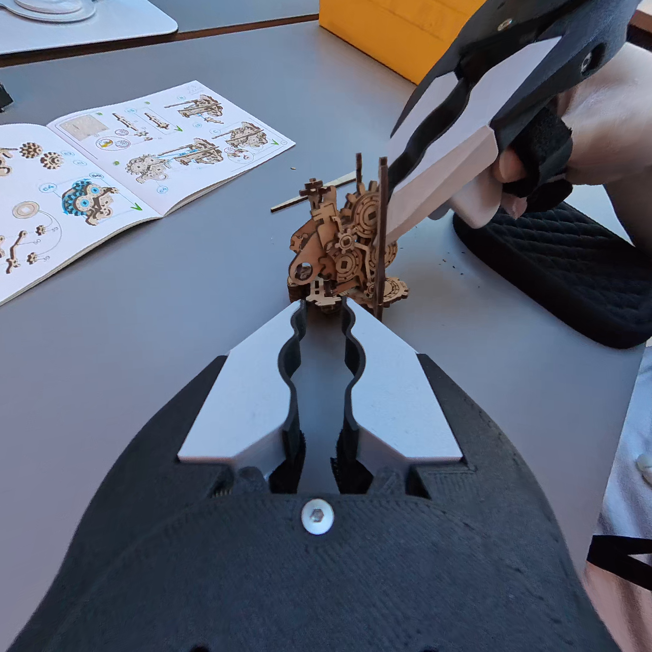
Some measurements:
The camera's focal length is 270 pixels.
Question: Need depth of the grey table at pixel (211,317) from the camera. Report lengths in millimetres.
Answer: 174 millimetres from the camera.

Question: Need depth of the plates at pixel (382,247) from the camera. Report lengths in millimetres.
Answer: 138 millimetres from the camera.

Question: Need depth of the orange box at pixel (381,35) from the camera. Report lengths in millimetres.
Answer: 377 millimetres from the camera.

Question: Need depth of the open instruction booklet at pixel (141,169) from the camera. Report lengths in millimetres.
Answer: 220 millimetres from the camera.

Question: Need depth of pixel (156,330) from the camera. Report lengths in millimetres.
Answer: 164 millimetres from the camera.

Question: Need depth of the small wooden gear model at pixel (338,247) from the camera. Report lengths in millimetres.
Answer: 139 millimetres from the camera.

